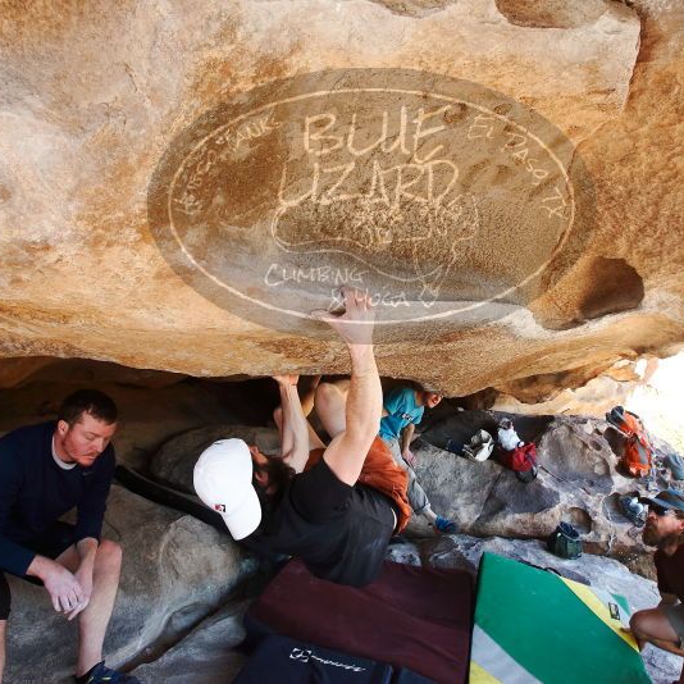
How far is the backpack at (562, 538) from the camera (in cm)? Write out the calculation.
Opposite edges: (564, 522), (564, 559)
Actual span ≈ 29.8 cm
Span in the image = 559 − 522 = 37 px
Focal length ≈ 610 px
Depth = focal length × actual span ÷ span in the image = 610 × 29.8 ÷ 37 = 491.3 cm
